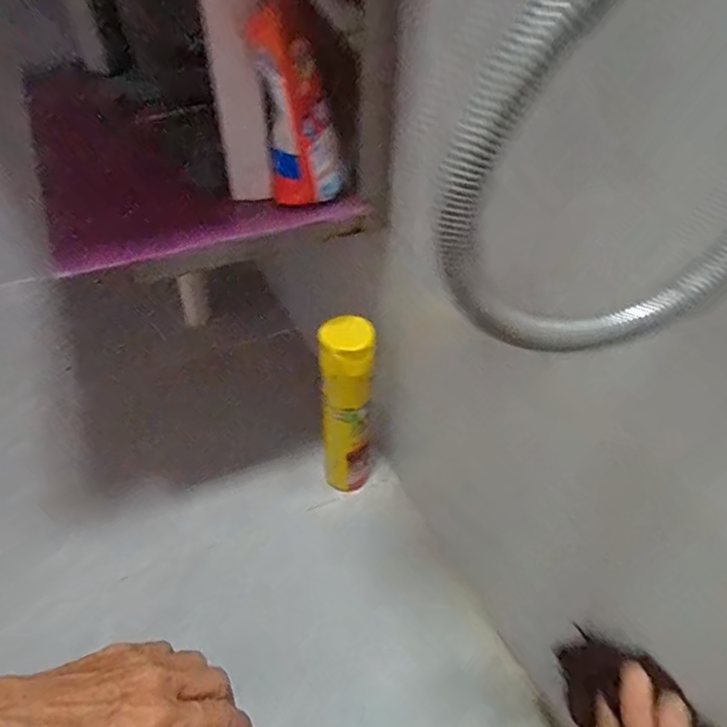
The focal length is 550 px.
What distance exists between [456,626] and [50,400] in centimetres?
78.6

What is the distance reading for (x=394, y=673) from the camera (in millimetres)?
619

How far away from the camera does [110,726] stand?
10.51 inches

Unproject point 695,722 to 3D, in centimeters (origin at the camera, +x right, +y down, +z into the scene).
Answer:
(24.0, 26.1, 39.1)

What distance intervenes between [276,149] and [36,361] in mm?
690

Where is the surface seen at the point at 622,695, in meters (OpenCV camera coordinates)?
(0.196, 0.252, 0.408)

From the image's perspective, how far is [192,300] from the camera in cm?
99.4

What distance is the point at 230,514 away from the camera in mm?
765

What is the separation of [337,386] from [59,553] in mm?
475

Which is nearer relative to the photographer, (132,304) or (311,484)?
(311,484)

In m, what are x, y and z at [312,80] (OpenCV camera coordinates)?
(-0.048, -0.257, 0.519)

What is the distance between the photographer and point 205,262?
96.9 cm

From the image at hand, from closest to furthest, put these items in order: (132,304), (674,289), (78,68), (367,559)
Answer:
(674,289)
(78,68)
(367,559)
(132,304)

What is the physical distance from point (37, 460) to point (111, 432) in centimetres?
13.3

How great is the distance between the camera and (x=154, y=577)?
0.702 metres

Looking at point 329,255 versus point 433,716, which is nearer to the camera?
point 433,716

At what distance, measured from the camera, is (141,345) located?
39.55 inches

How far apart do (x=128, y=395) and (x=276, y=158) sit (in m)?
0.672

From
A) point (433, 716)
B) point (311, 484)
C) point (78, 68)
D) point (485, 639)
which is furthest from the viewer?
point (311, 484)

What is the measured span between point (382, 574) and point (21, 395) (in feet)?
2.324

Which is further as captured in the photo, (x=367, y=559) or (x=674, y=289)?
(x=367, y=559)

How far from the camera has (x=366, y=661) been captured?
0.628m

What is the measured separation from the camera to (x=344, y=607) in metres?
0.676
